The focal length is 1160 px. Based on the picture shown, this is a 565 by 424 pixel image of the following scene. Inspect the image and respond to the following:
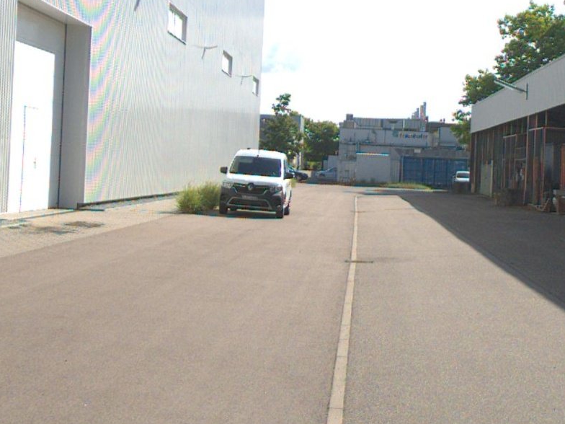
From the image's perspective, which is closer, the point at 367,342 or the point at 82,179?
the point at 367,342

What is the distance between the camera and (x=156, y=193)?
39.7 m

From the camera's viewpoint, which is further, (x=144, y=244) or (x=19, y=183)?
(x=19, y=183)

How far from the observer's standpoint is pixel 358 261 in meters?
20.3

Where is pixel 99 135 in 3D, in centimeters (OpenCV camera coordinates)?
(-479, -190, 3078)

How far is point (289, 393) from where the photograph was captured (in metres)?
7.86

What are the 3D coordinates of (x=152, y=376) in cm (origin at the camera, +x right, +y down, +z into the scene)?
(-90, 109, 821)

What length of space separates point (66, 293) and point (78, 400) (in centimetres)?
547

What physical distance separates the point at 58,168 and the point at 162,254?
11.8m

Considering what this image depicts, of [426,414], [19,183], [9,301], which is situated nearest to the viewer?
[426,414]

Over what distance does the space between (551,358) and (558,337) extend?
1.21 meters

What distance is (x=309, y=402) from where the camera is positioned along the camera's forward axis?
25.0ft

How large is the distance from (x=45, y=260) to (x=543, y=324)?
742 cm

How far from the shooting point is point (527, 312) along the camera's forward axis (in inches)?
488

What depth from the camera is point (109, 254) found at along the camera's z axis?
58.8 ft

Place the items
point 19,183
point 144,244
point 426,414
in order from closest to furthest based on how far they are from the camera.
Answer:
point 426,414, point 144,244, point 19,183

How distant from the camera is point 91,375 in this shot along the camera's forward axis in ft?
26.7

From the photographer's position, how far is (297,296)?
13878 mm

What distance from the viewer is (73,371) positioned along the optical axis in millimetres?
8214

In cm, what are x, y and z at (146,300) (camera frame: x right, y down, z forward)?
(-144, 90, 1257)

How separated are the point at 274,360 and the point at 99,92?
22358 mm

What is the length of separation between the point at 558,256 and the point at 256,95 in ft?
189
